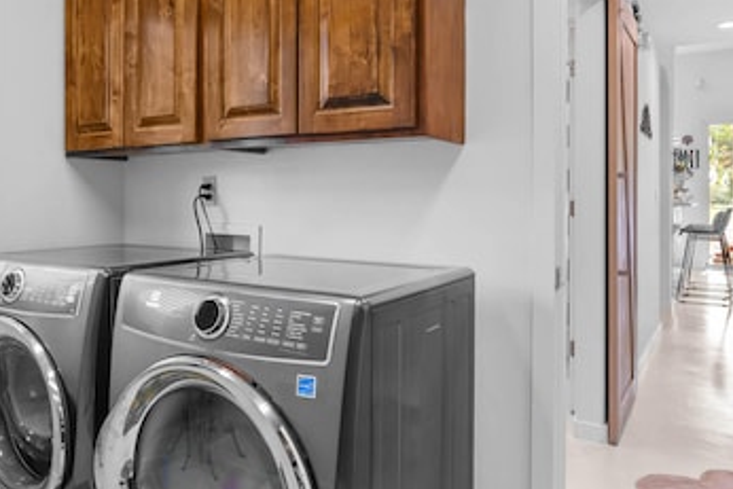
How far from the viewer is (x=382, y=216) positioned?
2205 mm

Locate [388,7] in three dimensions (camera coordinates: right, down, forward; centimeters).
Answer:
(5, -63, 173)

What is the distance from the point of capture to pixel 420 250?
84.6 inches

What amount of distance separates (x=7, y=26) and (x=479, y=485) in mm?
2280

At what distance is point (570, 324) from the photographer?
3498 mm

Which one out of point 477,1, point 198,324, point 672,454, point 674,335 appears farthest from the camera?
point 674,335

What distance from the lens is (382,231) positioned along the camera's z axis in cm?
221

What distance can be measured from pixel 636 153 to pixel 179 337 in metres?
3.61

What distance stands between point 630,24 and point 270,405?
341 cm

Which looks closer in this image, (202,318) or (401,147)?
(202,318)

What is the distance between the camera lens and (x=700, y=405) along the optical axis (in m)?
4.14

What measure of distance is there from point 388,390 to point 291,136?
2.76 feet

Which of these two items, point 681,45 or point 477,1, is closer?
point 477,1

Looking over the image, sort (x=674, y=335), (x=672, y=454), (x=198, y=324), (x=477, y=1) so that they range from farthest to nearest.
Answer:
(x=674, y=335) > (x=672, y=454) > (x=477, y=1) > (x=198, y=324)

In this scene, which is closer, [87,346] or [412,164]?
[87,346]

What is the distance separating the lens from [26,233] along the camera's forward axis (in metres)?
2.41

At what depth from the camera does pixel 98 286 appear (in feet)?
5.65

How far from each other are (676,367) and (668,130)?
253 cm

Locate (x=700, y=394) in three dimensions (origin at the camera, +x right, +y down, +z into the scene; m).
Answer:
(1.94, 0.87, 4.34)

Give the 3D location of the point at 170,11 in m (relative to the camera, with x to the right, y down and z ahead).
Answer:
(-0.66, -0.79, 2.11)

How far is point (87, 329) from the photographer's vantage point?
171 centimetres

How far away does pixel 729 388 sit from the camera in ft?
14.7

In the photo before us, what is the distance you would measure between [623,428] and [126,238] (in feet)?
8.80
